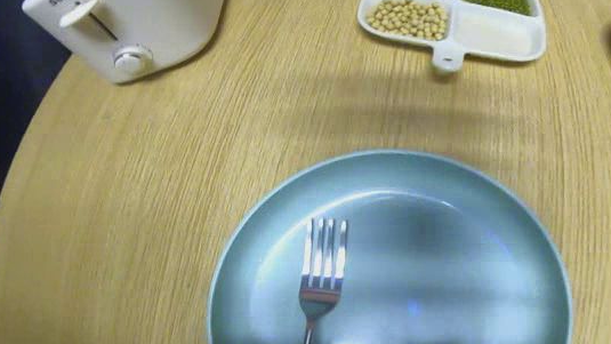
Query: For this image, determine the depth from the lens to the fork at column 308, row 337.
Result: 19.1 centimetres
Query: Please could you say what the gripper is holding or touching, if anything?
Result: No gripper can be seen in the photo, and nothing appears to be held.
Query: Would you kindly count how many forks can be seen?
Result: There is one fork in view.
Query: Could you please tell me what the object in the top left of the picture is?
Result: A white toaster
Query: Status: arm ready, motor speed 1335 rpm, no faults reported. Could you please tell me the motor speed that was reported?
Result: 1335 rpm
